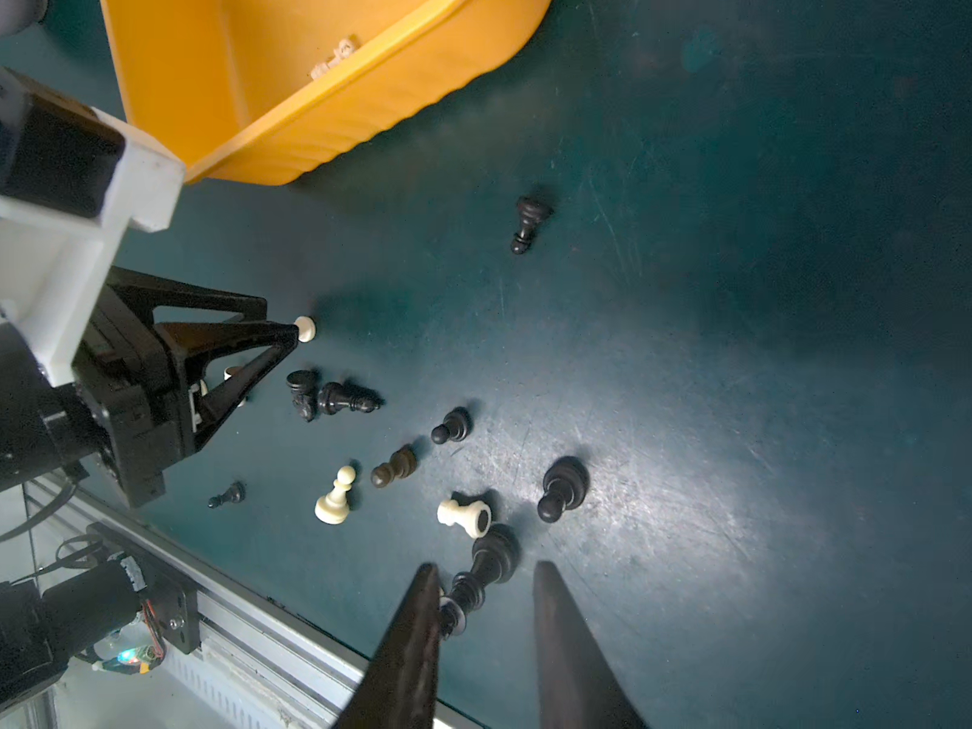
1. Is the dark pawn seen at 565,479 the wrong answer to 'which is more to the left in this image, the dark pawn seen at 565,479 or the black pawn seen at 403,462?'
yes
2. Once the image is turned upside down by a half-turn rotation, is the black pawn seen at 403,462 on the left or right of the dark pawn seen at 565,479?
right
